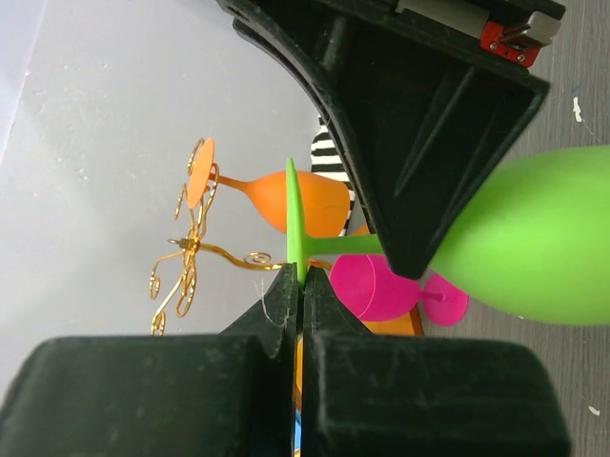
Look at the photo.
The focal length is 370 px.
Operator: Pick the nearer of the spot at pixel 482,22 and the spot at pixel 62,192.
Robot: The spot at pixel 482,22
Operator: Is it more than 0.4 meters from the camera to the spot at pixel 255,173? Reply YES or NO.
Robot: YES
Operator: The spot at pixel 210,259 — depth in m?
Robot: 0.782 meters
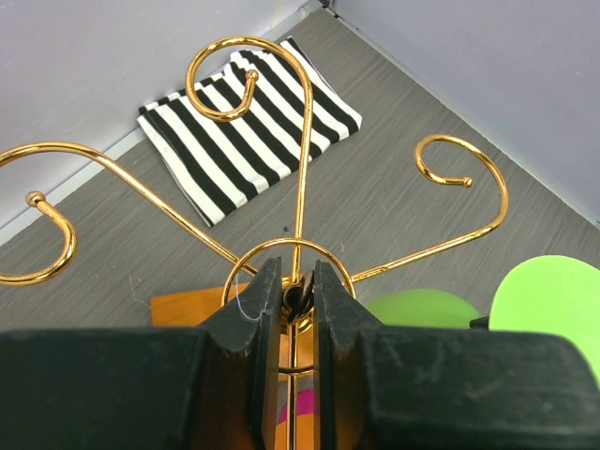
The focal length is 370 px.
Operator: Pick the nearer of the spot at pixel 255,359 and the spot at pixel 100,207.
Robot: The spot at pixel 255,359
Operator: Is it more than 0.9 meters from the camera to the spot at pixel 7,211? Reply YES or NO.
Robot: NO
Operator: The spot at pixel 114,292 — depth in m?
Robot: 0.437 meters
